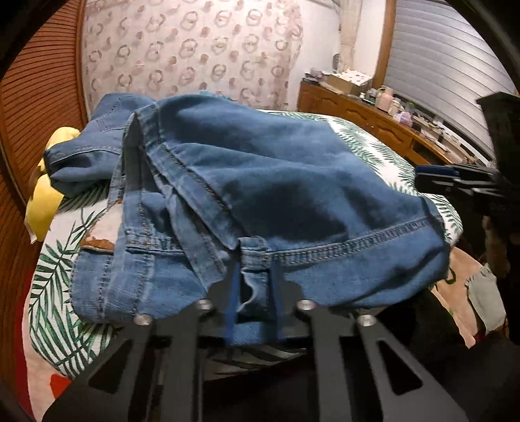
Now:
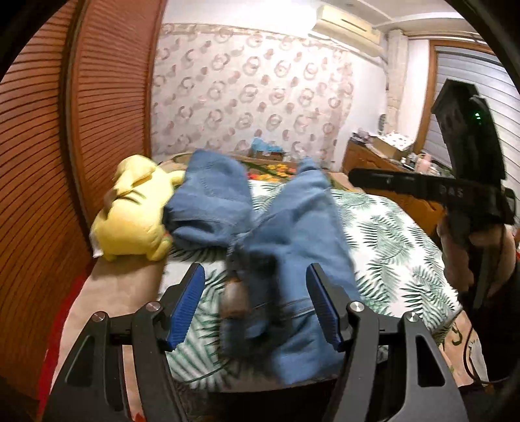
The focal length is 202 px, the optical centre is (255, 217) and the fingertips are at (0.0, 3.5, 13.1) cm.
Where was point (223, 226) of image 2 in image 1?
[103, 154]
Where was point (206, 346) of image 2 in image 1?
[69, 314]
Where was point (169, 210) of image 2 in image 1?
[47, 155]
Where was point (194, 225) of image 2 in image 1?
[72, 163]
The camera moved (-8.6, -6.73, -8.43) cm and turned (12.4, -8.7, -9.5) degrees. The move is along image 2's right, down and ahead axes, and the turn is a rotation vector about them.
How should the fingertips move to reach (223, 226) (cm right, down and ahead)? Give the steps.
In image 1: (103, 154)
Lens distortion: too large to triangulate
Estimated depth ≈ 28.9 cm
Right of the camera = (x − centre x) × depth ÷ focal length = (223 − 255) × 28.9 ÷ 202 = -4.6 cm
Down from the camera = (y − centre y) × depth ÷ focal length = (226 − 217) × 28.9 ÷ 202 = 1.3 cm
Offset = (right, down, depth) − fingertips = (-4.6, 1.3, 28.9) − (0.0, 3.5, 13.1) = (-4.6, -2.2, 15.8) cm
Between the fingers? no
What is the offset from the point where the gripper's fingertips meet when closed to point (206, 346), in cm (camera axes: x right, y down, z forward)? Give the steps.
In image 1: (69, 314)
Lens distortion: too large to triangulate
Estimated depth ≈ 17.7 cm
Right of the camera ≈ -5.2 cm
Down from the camera ≈ 13.6 cm
Offset = (right, down, depth) − fingertips = (-5.2, 13.6, 17.7) − (0.0, 3.5, 13.1) = (-5.2, 10.1, 4.6) cm
Between the fingers? no
